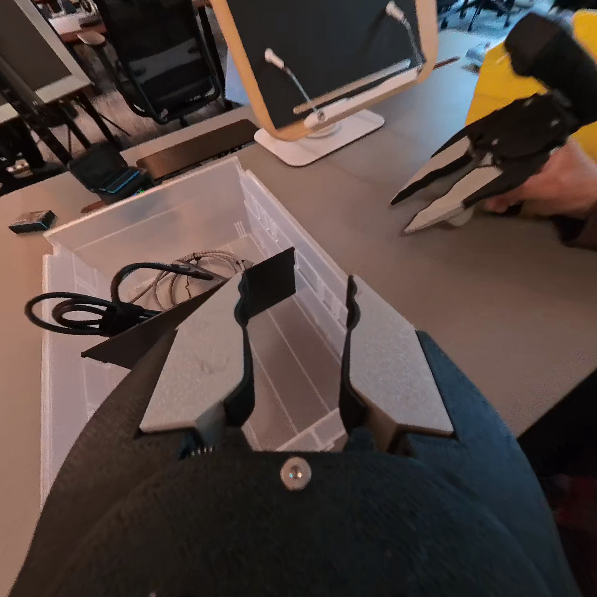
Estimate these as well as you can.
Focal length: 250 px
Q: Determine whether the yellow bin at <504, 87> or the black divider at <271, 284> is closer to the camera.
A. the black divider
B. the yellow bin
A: A.
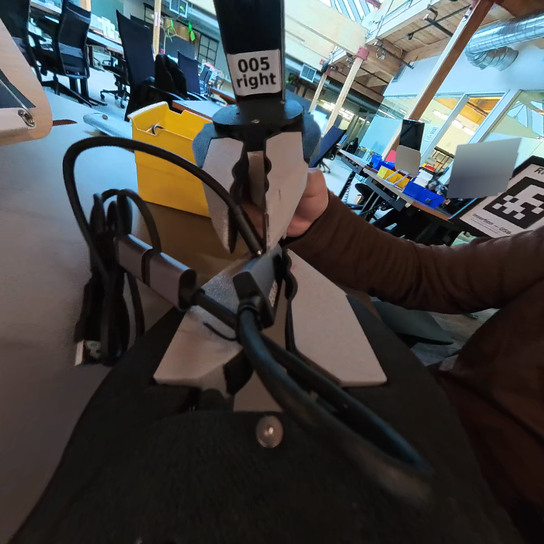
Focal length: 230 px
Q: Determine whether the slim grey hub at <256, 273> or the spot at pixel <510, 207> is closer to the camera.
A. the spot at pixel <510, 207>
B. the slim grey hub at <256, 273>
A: B.
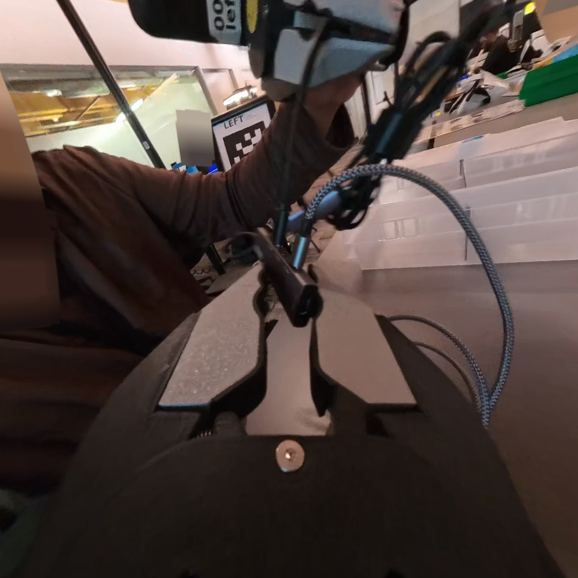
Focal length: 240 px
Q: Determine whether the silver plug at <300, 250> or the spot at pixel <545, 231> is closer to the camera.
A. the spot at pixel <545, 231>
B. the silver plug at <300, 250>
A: B.
